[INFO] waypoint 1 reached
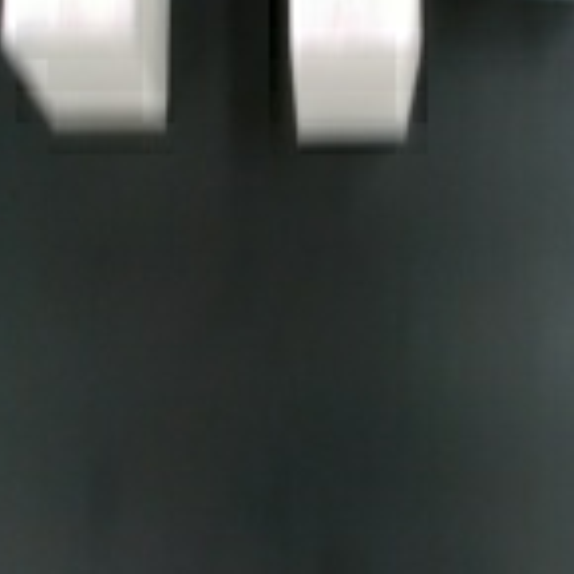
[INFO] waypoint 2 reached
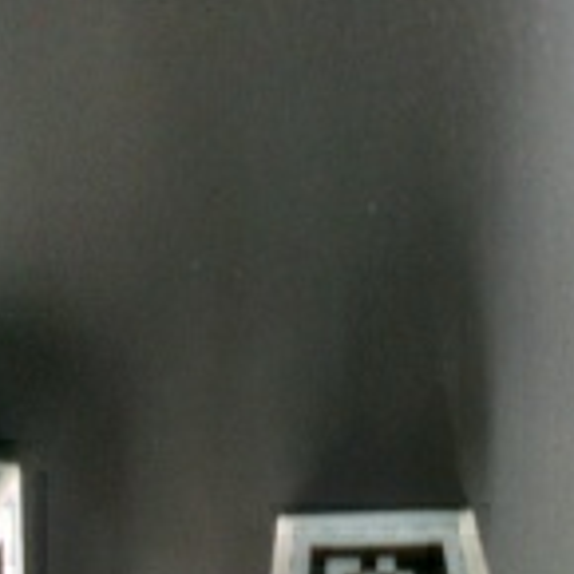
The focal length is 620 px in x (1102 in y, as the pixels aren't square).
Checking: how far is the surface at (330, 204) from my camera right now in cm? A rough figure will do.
Roughly 9 cm

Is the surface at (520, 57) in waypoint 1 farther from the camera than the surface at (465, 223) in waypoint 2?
Yes

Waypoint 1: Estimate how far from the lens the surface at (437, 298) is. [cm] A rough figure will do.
Roughly 17 cm

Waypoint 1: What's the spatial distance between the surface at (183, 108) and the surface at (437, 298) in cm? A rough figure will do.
Roughly 8 cm

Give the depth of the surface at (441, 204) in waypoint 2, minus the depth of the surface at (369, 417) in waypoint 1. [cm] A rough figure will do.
-7 cm

